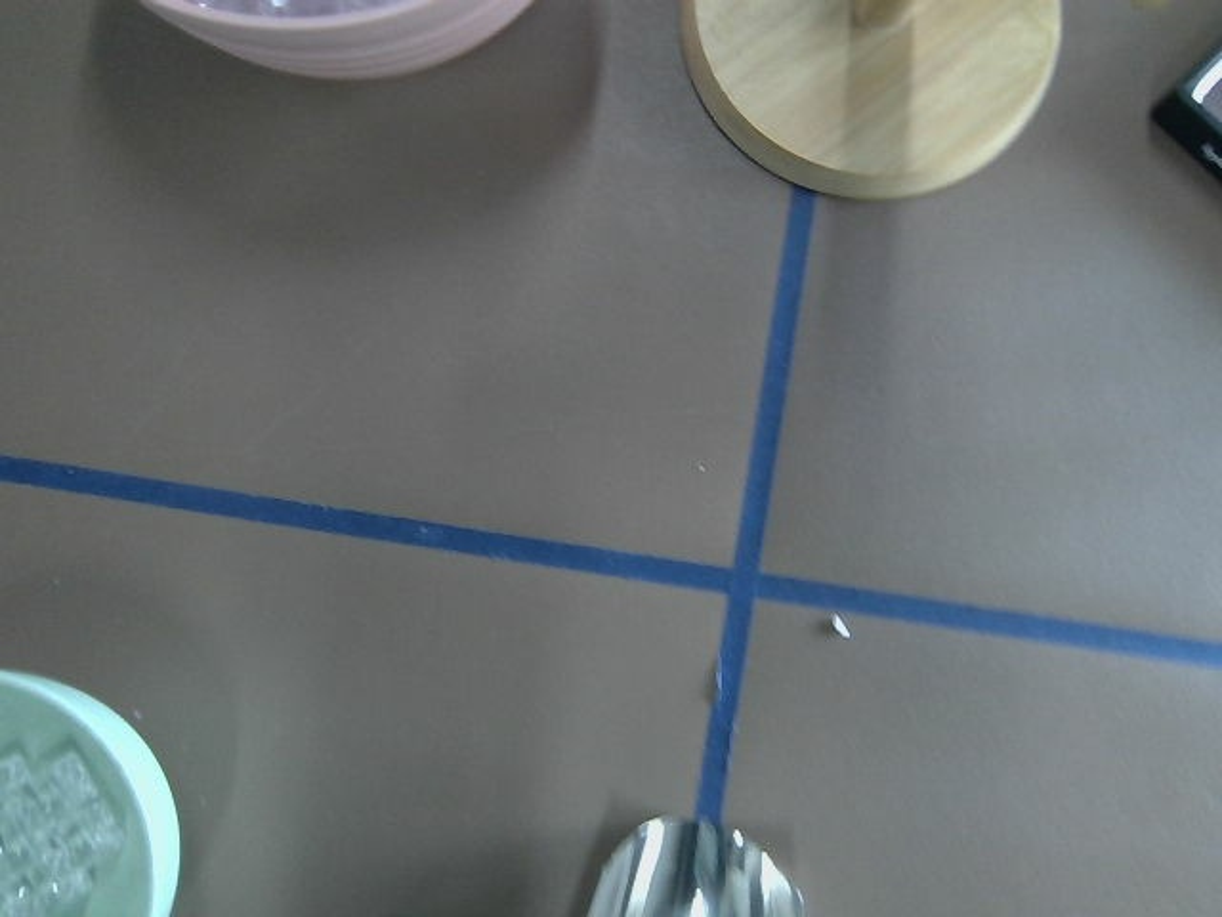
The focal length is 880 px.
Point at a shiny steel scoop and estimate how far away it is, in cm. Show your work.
Pixel: (676, 868)
Edge pixels: (604, 867), (776, 867)
Size in the image = 776 − 604 = 172 px
True size ≈ 6.2 cm
Distance = focal length × true size ÷ size in the image = 880 × 6.2 ÷ 172 = 31.7 cm
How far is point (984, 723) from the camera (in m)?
0.331
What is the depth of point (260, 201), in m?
0.347
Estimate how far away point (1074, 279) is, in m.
0.349
